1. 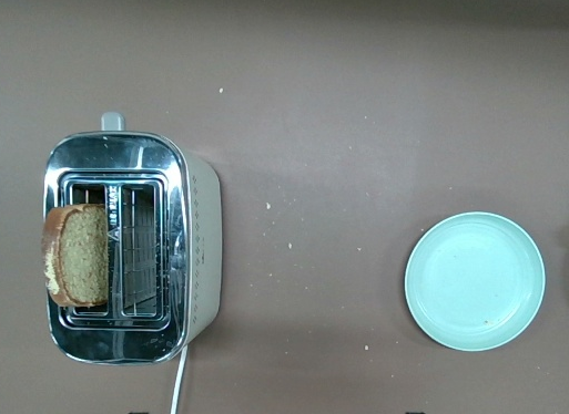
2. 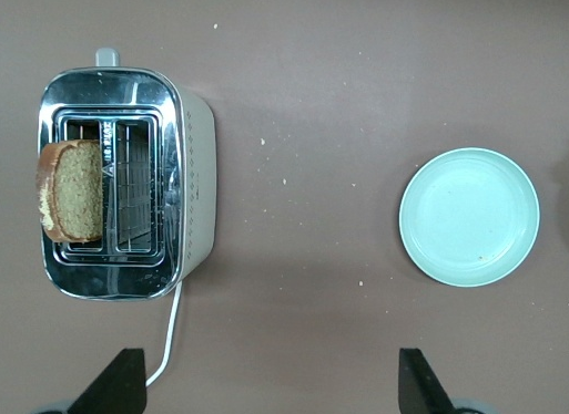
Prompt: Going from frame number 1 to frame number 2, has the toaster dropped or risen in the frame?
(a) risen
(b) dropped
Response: a

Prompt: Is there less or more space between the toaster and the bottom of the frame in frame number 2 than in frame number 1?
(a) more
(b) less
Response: a

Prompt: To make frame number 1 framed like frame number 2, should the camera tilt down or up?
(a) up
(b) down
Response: b

